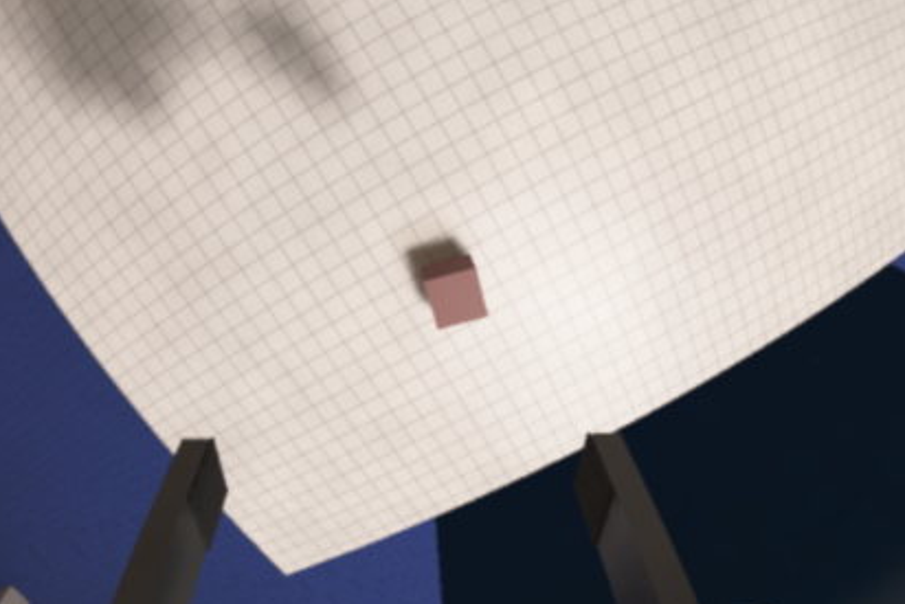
<question>gripper to the cube: go left or go right? Reply in plain English.</question>
<answer>In this image, the cube sits on the gripper's right.</answer>
<question>How much more must the gripper move forward for its fingers to be level with the cube (m)? Reply in plain English.</question>
<answer>Moving straight along its axis, the tool tip reaches the level of the cube after 0.190 m.</answer>
<question>How far must I push the gripper forward so the fingertips line up with pixel [824, 75] (m)? Reply in plain English.</question>
<answer>Only counting the approach direction, pixel [824, 75] is forward of the fingertip plane by 0.234 m.</answer>
<question>how far away is pixel [717, 137] from the camera in this shot
In m, please. Reply in plain English.</question>
<answer>From the look of it, pixel [717, 137] is 0.309 m from the camera.</answer>
<question>Is pixel [824, 75] on the gripper's right or left side? Reply in plain English.</question>
<answer>To reach pixel [824, 75], the hand has to go right.</answer>
<question>Operator here: in the gripper camera, should I jog up or down to aim at pixel [824, 75]? Reply in plain English.</question>
<answer>For the fingers to point right at pixel [824, 75], the wrist-cam view says move up.</answer>
<question>how much left or right till im lined up with pixel [717, 137]
In m, please. Reply in plain English.</question>
<answer>The horizontal offset in the image from the tool tip to pixel [717, 137] is 0.209 m to the right.</answer>
<question>vertical distance from gripper axis to pixel [717, 137] (gripper frame) (m)? Reply in plain English.</question>
<answer>In the end effector frame, the vertical misalignment between the approach axis and pixel [717, 137] is 0.057 m up.</answer>
